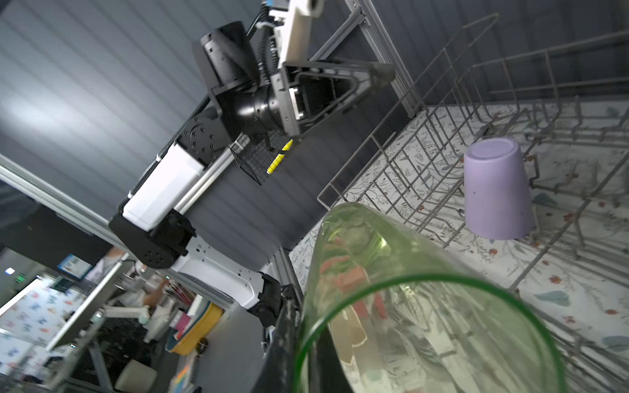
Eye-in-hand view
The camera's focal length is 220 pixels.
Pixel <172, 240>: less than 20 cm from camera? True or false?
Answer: false
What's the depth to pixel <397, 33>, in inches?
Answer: 27 in
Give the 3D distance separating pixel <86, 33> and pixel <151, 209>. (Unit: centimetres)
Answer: 53 cm
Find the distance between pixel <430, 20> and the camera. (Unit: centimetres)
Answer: 58 cm
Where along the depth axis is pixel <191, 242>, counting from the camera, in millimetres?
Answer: 458 mm
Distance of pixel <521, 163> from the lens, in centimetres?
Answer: 29 cm
